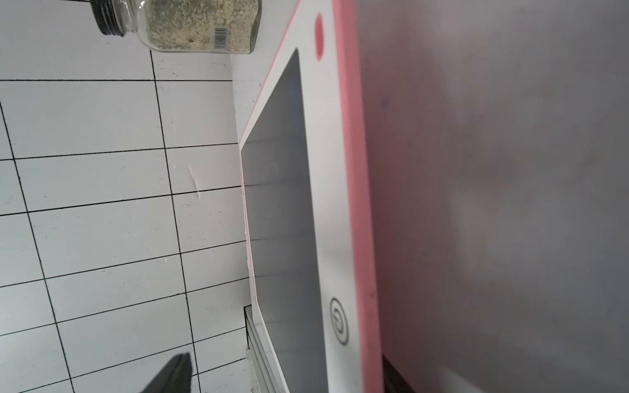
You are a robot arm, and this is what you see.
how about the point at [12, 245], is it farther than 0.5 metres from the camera no
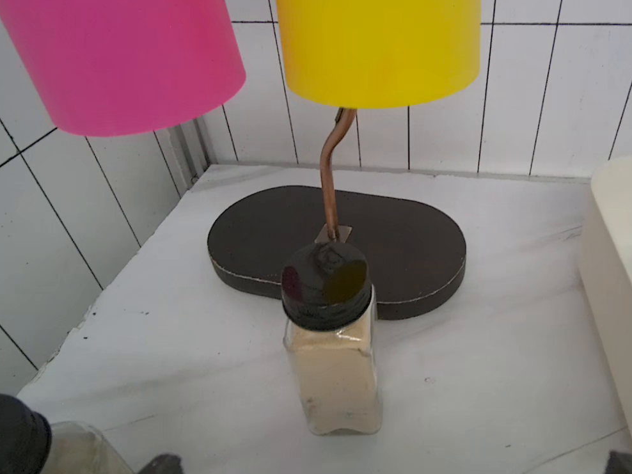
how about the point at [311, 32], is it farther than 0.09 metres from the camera yes
